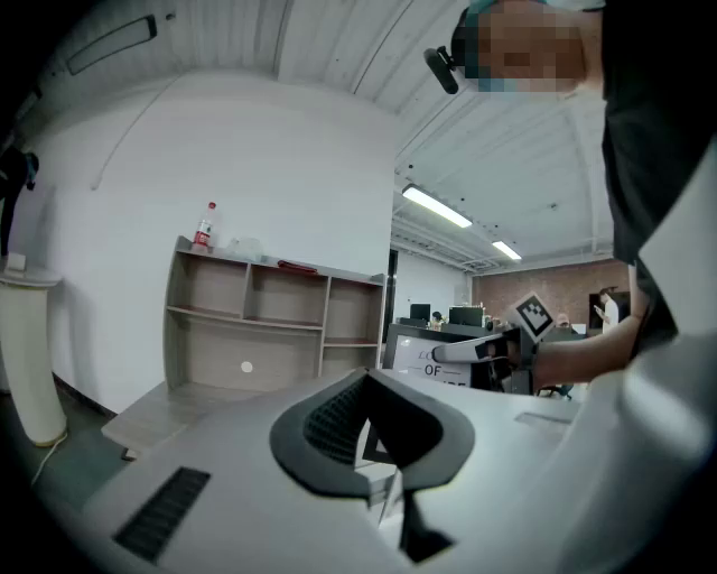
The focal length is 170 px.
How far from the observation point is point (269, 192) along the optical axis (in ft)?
2.365

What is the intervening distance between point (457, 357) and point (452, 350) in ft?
0.041

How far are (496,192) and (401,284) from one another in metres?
2.600

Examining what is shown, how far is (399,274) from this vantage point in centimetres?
387.3

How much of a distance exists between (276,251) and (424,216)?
2.868 metres

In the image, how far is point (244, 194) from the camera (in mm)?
673

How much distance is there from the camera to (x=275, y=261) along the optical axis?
708mm

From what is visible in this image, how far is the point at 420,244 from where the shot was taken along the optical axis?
153.63 inches

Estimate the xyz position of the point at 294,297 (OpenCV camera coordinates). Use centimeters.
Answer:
(-30.4, 5.5, 73.9)

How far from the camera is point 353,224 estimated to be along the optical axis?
2.913 ft

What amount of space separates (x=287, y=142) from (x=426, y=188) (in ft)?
6.785

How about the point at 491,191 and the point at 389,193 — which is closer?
the point at 389,193

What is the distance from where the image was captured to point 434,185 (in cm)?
206.0

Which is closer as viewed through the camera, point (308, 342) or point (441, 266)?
point (308, 342)

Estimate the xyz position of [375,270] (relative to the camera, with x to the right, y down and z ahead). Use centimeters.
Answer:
(8.2, -8.2, 91.9)

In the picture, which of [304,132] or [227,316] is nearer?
[227,316]

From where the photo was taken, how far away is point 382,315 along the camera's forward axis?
2.498ft
